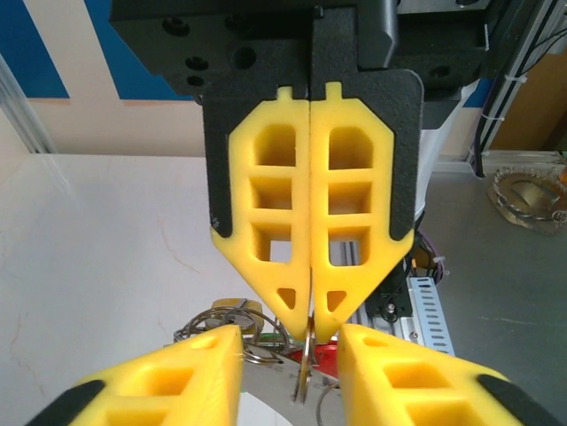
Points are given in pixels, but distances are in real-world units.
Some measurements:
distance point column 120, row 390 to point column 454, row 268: 630 mm
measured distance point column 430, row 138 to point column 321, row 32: 340 mm
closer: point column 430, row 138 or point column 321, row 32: point column 321, row 32
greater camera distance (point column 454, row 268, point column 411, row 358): point column 454, row 268
